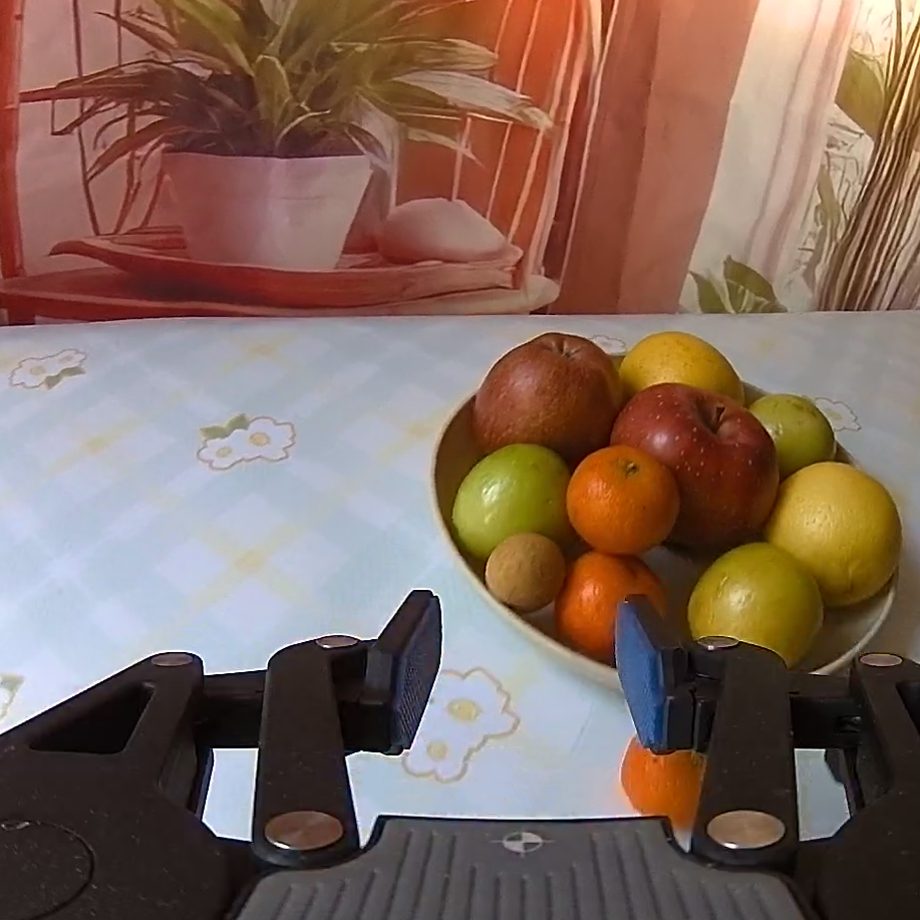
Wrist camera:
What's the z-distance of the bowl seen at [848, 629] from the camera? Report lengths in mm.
258 millimetres
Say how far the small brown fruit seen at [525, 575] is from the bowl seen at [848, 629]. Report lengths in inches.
5.0 inches
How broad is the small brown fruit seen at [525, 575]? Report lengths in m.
0.025 metres
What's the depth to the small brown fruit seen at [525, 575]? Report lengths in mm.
237 millimetres
